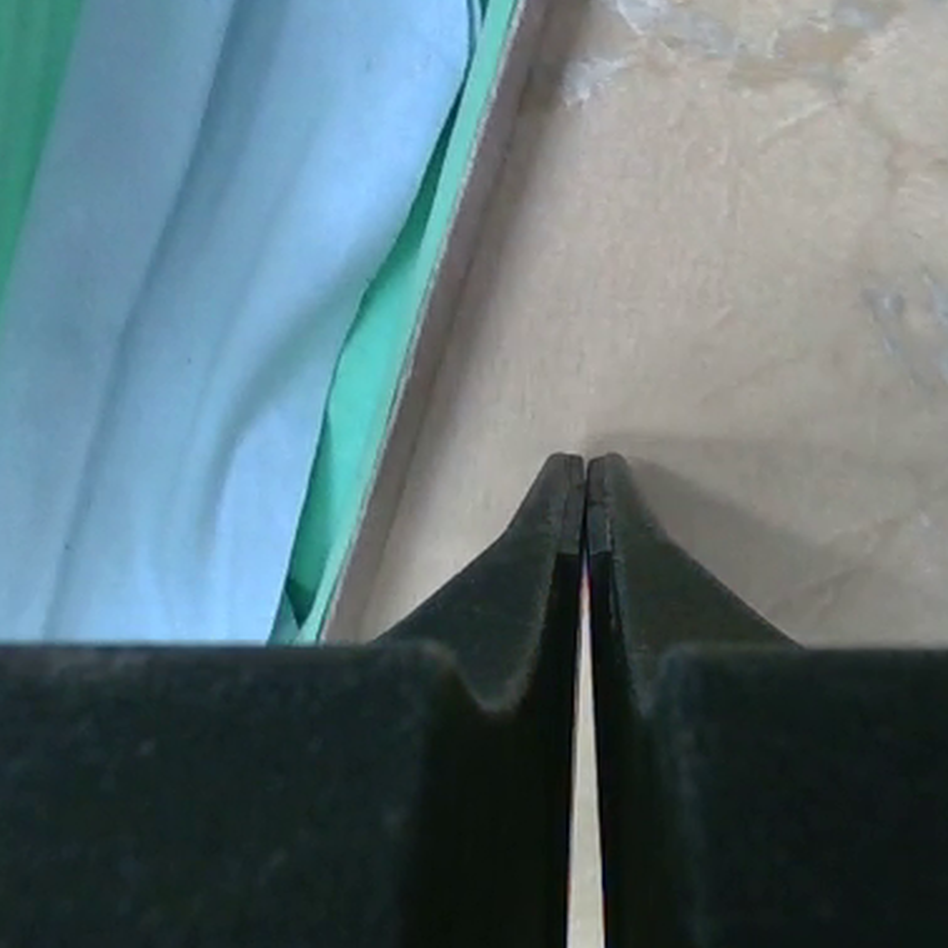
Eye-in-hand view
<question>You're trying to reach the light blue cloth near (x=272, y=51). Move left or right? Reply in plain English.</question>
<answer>Looks like left.</answer>
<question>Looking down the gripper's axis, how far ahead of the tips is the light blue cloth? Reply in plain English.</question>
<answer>I'd say 0.039 meters.</answer>
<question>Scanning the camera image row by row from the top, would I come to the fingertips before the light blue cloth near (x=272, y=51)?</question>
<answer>No.</answer>
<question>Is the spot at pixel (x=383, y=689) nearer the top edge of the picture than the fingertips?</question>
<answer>No.</answer>
